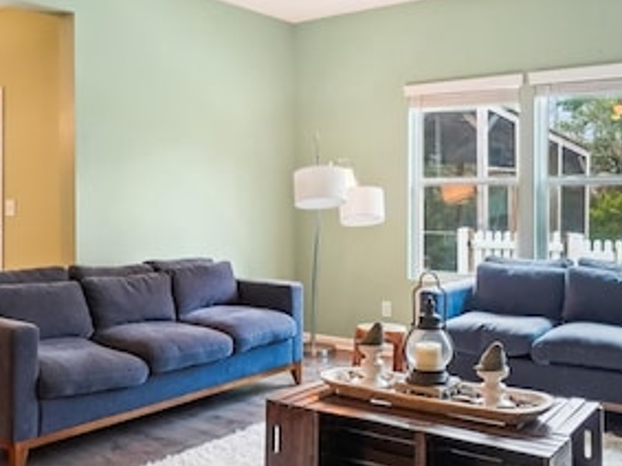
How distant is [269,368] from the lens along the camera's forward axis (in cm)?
464

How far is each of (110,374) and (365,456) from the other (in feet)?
4.42

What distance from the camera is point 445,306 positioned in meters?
4.48

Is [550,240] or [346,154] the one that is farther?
[346,154]

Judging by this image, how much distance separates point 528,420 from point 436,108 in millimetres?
3472

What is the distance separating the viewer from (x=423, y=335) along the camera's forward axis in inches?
113

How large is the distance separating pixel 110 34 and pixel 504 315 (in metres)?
3.24

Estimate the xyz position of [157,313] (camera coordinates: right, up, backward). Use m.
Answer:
(-0.96, -0.50, -4.48)

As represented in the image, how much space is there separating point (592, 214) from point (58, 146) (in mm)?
3882

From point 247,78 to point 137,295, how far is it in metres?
2.37

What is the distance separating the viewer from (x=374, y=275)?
5955 millimetres

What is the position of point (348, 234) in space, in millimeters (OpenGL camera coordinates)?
(322, -11, -6133)

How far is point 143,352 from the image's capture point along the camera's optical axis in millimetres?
3815

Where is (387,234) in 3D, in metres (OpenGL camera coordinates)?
(0.63, -0.01, -5.88)

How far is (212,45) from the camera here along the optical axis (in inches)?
224

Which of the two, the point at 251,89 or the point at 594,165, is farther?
the point at 251,89

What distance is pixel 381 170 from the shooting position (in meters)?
5.91

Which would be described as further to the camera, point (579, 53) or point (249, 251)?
point (249, 251)

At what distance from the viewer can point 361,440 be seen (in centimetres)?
304

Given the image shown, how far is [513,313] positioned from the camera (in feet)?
15.0

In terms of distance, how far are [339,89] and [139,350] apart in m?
3.18
